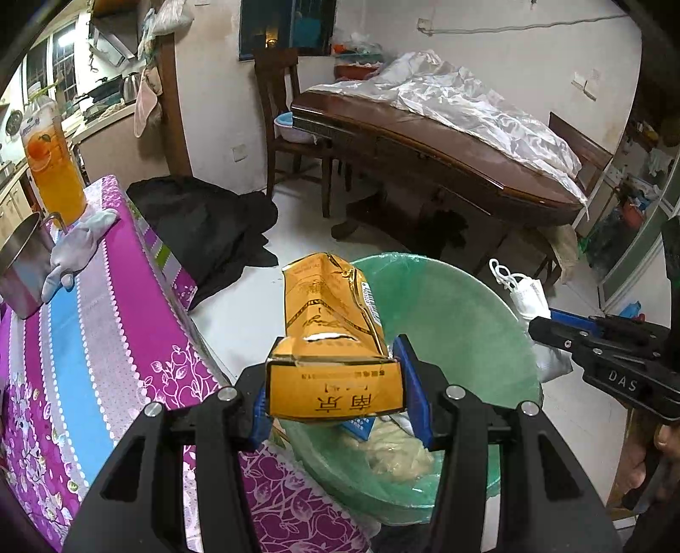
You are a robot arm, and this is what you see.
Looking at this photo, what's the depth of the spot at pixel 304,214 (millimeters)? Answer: 1495 millimeters
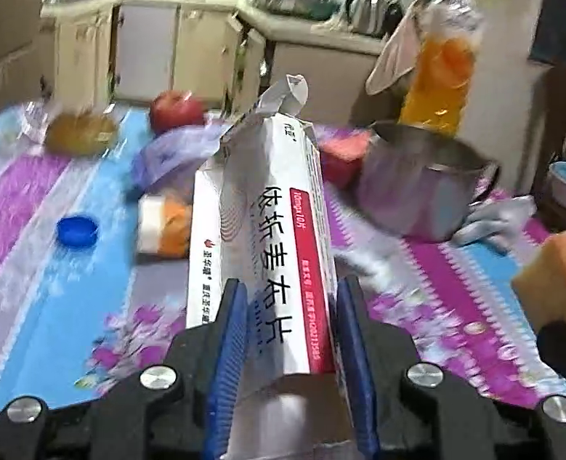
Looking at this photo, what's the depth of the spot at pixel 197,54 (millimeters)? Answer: 2850 millimeters
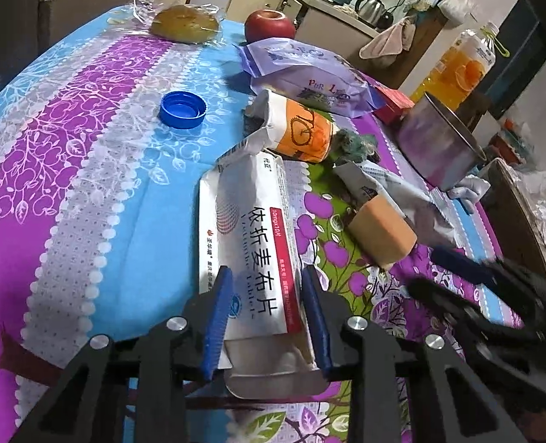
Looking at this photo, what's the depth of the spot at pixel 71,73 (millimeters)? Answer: 173 millimeters
